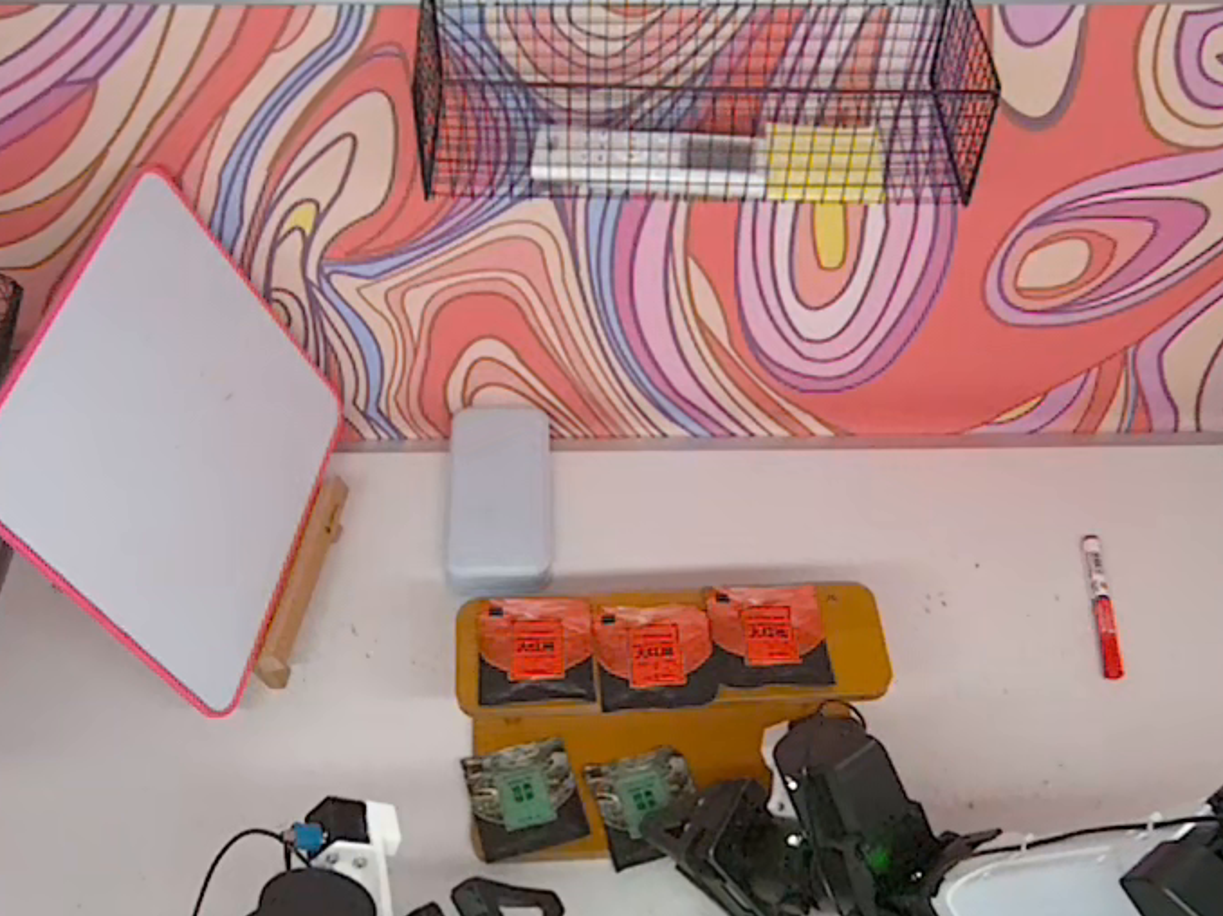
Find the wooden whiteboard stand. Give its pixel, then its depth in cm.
(307, 592), 105.4 cm
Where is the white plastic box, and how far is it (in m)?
(502, 457), 1.193 m
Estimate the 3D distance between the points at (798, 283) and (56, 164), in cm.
60.9
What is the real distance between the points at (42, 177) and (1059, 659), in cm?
90.1
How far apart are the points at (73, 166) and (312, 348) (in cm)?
24.3
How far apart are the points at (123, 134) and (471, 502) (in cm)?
40.2
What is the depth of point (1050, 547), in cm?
114.8
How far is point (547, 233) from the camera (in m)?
1.098
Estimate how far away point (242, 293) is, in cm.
109.9
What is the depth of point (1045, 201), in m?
1.080
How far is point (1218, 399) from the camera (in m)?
1.247
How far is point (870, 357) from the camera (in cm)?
120.1
